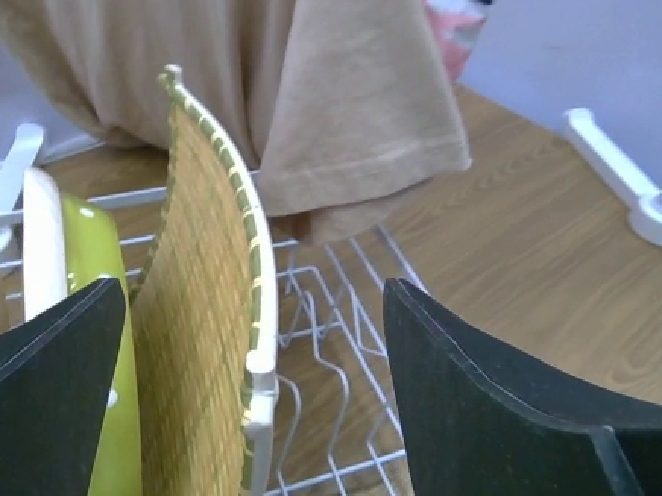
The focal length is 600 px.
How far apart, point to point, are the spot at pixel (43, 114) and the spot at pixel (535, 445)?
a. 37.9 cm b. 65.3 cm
b
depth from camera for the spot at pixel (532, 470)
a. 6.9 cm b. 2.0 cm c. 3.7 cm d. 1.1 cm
a
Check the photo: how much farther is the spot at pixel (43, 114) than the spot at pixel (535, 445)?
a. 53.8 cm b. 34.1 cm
a
